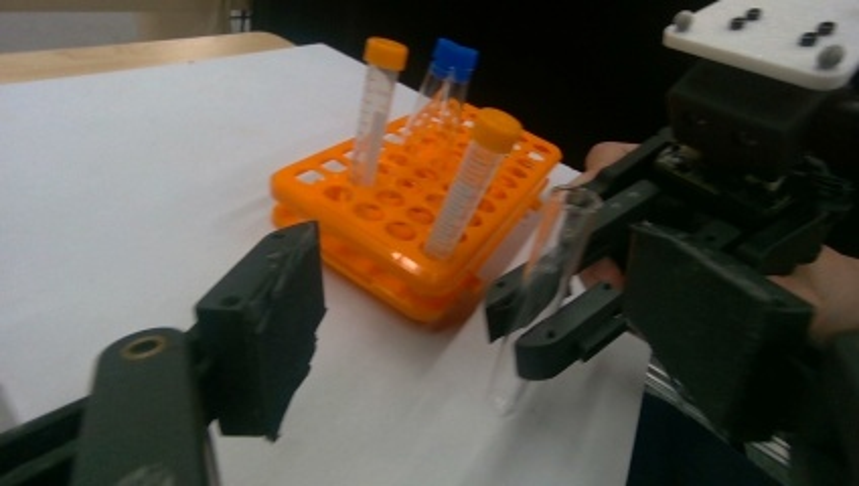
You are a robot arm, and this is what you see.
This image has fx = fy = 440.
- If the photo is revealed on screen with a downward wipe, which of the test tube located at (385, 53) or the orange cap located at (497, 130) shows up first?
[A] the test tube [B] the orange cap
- [A] the test tube
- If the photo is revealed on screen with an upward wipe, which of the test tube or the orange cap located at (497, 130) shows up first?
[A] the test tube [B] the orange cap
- [B] the orange cap
